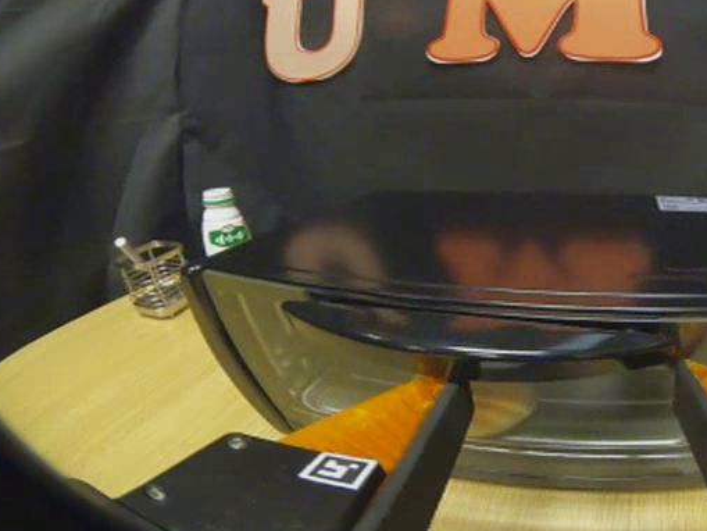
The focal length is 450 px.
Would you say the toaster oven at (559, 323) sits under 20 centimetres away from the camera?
yes
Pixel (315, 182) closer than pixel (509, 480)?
no
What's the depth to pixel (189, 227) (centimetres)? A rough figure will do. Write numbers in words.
one hundred twelve centimetres
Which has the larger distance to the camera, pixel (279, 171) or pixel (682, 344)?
pixel (279, 171)
